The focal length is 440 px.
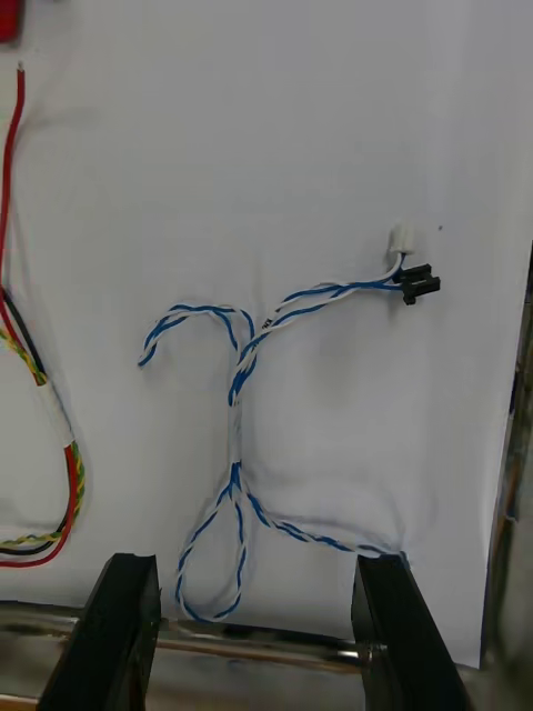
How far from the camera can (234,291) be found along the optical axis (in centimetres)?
13.5

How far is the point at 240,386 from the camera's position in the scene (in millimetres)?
143

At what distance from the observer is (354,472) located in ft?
0.476

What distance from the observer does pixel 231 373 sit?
0.142m

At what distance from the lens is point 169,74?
0.122 meters

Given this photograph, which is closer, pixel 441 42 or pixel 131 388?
pixel 441 42

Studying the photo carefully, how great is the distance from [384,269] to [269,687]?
0.152m

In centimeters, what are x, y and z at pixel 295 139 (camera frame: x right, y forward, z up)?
(1.1, 12.2, 6.0)

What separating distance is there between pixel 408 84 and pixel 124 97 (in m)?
0.079

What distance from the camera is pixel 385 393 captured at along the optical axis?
137 mm

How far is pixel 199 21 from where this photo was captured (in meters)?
0.117

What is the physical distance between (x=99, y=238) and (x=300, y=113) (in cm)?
7.0

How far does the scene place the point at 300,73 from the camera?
0.385 feet

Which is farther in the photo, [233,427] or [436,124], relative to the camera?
[233,427]

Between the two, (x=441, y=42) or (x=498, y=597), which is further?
(x=498, y=597)

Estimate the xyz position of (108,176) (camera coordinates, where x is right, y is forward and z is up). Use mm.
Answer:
(-45, 131, 54)

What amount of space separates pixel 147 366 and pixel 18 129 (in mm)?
82

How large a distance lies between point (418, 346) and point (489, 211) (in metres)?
0.042

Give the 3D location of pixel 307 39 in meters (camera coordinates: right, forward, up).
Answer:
(0.013, 0.115, 0.084)

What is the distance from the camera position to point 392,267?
0.127 meters
